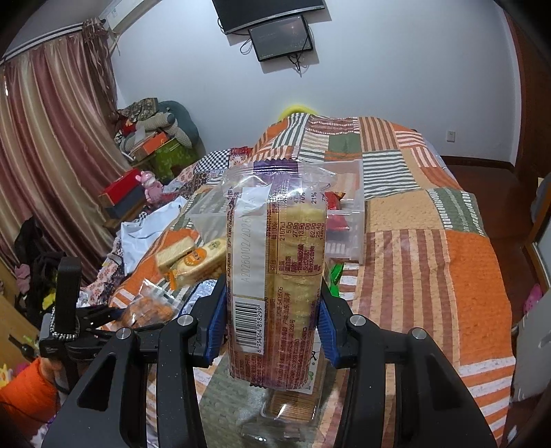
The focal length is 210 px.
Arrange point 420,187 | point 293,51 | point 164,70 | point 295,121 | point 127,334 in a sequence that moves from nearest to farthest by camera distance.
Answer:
point 127,334 → point 420,187 → point 295,121 → point 293,51 → point 164,70

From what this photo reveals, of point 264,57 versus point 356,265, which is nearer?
point 356,265

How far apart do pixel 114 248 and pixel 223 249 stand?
87.2 centimetres

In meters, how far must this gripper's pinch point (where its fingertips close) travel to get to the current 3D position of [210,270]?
0.134

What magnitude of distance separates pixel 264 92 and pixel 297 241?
5.368 ft

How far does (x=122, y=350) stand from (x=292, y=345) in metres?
0.074

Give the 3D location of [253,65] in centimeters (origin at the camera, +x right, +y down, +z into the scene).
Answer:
(-11.9, -119.2, 121.9)

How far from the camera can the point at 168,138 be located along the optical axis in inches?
59.99

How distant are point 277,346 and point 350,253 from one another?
18.3 cm

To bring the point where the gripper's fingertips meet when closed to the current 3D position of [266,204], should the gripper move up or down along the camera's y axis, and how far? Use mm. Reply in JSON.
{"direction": "up", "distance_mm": 46}

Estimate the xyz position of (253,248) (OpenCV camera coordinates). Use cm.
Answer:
(-0.7, 0.8, 8.7)

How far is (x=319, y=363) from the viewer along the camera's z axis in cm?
14.0

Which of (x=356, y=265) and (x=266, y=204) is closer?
(x=266, y=204)

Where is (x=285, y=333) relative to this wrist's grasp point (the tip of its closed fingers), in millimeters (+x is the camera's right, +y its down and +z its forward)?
(6, 11, -41)

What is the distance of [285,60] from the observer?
1144mm

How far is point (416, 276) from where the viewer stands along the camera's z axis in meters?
0.195

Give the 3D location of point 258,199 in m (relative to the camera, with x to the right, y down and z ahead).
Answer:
(-0.005, -0.012, 0.086)

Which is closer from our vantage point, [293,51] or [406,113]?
[293,51]

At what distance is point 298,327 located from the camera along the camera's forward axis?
0.088 metres

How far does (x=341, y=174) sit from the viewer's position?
0.344 m

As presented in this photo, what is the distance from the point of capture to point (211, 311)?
0.269 feet

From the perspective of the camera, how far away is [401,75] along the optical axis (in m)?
0.969

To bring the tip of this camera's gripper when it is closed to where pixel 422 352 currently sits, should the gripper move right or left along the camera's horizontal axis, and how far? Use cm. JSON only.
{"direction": "right", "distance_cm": 5.4}

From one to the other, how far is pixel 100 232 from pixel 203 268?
1.743m

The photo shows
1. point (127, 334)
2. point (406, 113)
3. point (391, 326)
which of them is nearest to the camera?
point (127, 334)

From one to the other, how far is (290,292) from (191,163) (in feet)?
6.152

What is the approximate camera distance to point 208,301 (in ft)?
0.290
